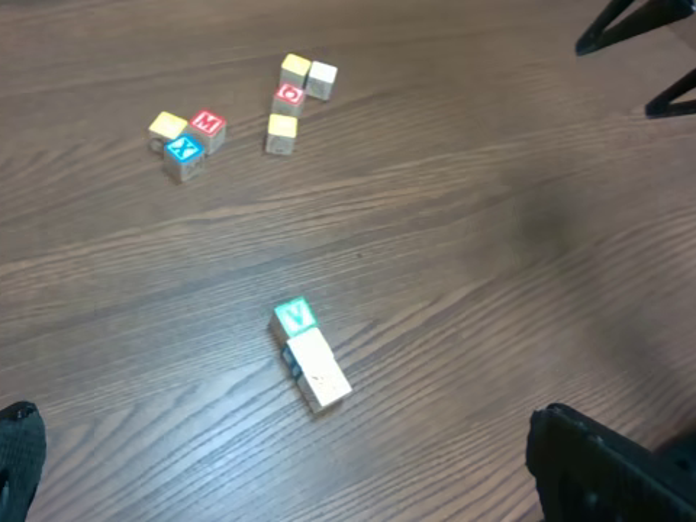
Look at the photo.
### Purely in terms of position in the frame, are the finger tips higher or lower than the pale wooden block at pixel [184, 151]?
Lower.

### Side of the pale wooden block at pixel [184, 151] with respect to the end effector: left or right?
Left.

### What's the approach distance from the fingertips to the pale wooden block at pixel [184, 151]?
Around 40.0 centimetres.

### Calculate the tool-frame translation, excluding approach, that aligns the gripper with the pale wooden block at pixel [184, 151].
Left 9.7 centimetres and down 3.6 centimetres.

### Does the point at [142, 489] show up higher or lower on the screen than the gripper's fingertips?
Lower.

